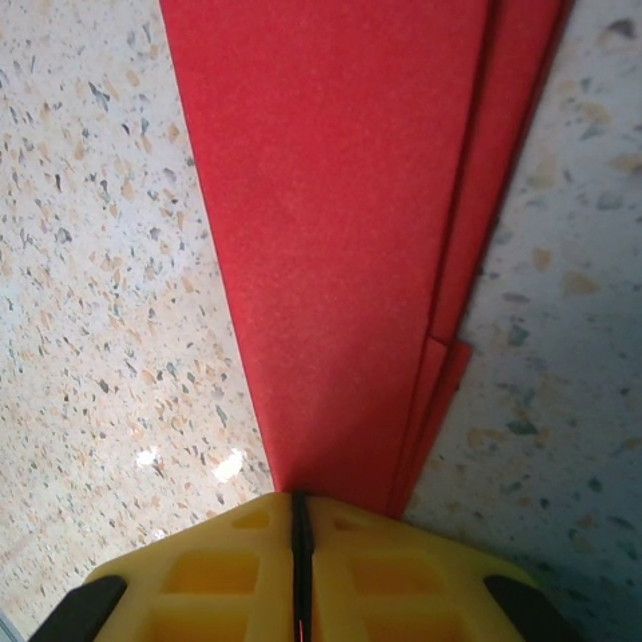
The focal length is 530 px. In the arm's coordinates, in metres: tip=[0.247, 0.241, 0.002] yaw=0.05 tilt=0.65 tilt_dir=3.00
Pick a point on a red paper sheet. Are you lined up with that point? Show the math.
Red paper sheet: at (327, 107)
Spot straight below the gripper: (307, 518)
Offset right in the picture ≈ 0.005 m
Offset up in the picture ≈ 0.068 m
Picture right, in the arm's axes = (cos(yaw), sin(yaw)) = (cos(0.05), sin(0.05)) = (0.999, 0.050)
Picture up, in the arm's axes = (-sin(yaw), cos(yaw)) = (-0.050, 0.999)
Move = offset right * picture right + offset up * picture up = 0.005 * (0.999, 0.050) + 0.068 * (-0.050, 0.999) = (0.002, 0.068) m
Goal = tip + move = (0.247, 0.241) + (0.002, 0.068) = (0.249, 0.309) m
Distance to move = sqrt(0.002^2 + 0.068^2) = 0.068 m
Lined up (within 0.02 m)? 0.068 >= 0.02, so no
